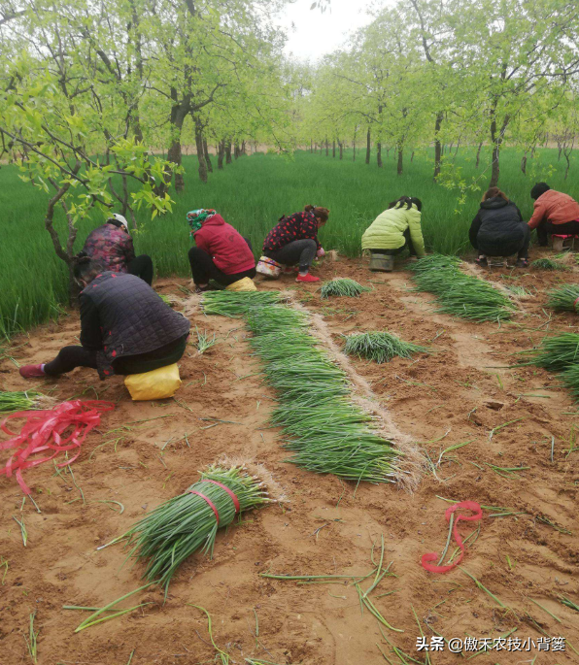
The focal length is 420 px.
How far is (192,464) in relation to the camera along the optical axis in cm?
212

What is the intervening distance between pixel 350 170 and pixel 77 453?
1441 centimetres

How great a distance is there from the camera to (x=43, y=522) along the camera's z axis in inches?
70.1

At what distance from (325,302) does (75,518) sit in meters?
3.16

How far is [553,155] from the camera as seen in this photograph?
677 inches

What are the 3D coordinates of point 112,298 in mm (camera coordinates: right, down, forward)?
(-1105, -212, 2629)

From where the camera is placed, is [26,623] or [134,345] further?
[134,345]

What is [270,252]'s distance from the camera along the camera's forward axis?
5246 millimetres

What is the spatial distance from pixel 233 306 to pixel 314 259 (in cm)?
179

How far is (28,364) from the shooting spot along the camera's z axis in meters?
3.23

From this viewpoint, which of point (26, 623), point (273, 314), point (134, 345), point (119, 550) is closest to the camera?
point (26, 623)

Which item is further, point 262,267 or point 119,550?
point 262,267

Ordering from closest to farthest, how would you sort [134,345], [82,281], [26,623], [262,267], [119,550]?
1. [26,623]
2. [119,550]
3. [134,345]
4. [82,281]
5. [262,267]

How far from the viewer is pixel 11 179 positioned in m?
13.4

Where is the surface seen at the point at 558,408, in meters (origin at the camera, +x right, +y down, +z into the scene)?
(1.59, 0.45, 2.49)

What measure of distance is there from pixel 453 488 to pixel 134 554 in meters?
1.37

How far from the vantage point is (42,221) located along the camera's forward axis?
6.60m

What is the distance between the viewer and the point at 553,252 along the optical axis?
575 centimetres

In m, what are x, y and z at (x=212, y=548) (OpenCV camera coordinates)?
(-0.30, 0.83, 1.61)

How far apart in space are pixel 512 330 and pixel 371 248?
222 centimetres

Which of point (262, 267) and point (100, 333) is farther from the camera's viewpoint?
point (262, 267)

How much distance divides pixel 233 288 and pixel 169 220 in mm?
2350

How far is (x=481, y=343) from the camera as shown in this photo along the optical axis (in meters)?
3.45
